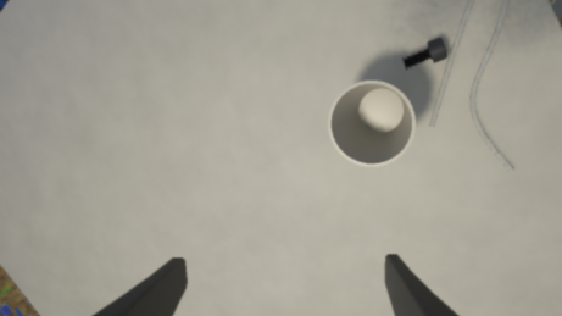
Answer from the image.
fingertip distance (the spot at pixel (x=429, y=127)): 0.351 metres
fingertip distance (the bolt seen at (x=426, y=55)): 0.340 metres
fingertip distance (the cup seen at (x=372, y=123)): 0.342 metres
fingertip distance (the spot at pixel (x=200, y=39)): 0.438 metres
